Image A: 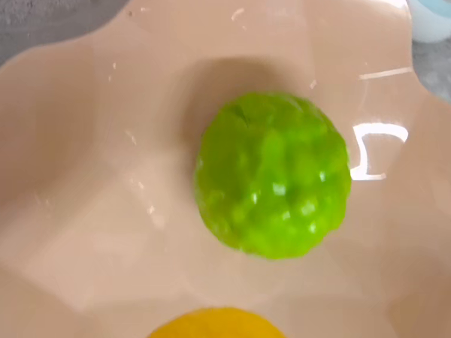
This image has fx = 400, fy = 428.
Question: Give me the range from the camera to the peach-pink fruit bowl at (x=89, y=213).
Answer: About 7.2 inches.

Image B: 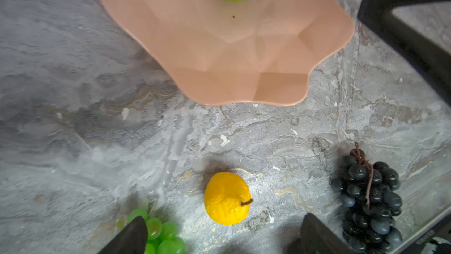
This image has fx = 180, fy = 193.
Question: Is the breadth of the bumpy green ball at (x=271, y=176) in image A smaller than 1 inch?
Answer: No.

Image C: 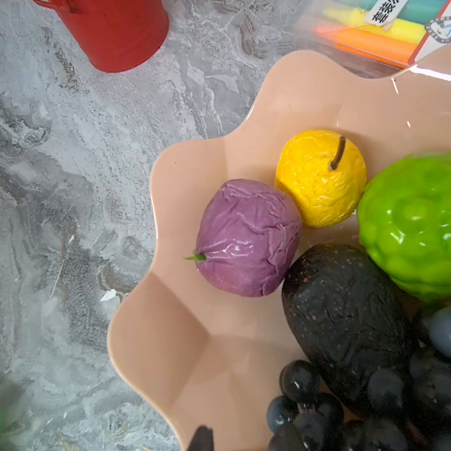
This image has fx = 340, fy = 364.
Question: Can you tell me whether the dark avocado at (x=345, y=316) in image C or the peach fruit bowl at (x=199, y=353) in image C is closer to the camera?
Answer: The dark avocado.

